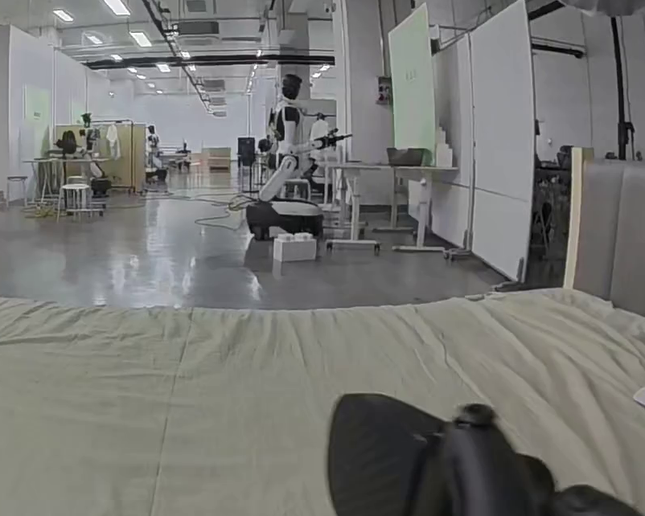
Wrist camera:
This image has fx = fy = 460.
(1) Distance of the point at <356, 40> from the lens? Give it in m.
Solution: approx. 5.594 m
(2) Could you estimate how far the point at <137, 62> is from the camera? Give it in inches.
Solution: approx. 247.1 in
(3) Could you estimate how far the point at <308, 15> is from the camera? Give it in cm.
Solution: approx. 673.1 cm
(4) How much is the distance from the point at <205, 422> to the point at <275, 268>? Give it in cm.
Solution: approx. 282.2 cm
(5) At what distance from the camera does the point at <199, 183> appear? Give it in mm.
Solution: approx. 6645 mm
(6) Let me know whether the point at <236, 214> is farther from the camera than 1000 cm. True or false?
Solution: false
